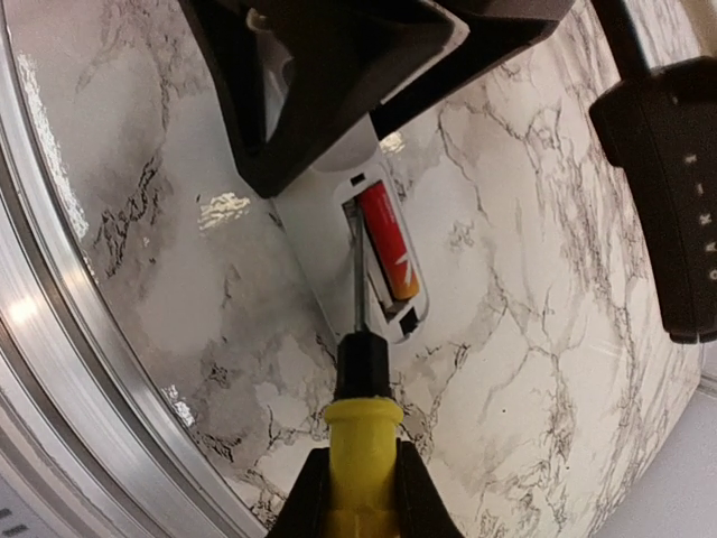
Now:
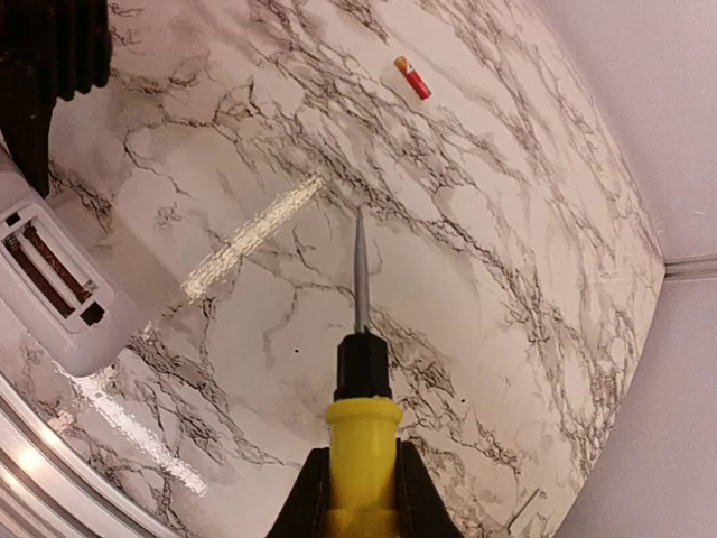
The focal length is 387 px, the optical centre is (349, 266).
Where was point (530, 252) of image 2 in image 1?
[649, 349]
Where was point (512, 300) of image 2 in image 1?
[626, 388]
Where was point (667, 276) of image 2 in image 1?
[699, 386]
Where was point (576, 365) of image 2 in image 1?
[628, 450]
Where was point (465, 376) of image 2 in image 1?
[578, 447]
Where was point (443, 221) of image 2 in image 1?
[623, 308]
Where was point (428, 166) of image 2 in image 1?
[632, 253]
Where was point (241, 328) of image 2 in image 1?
[477, 383]
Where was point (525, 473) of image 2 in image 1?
[563, 532]
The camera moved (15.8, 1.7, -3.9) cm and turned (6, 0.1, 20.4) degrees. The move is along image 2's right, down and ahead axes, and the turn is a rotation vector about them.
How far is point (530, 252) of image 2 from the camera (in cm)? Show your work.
Match in image 1: (649, 349)
Lens distortion: too large to triangulate
Depth by eye ≈ 35.6 cm
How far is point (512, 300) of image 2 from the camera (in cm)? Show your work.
Match in image 1: (626, 388)
Lens distortion: too large to triangulate
Depth by eye ≈ 33.8 cm
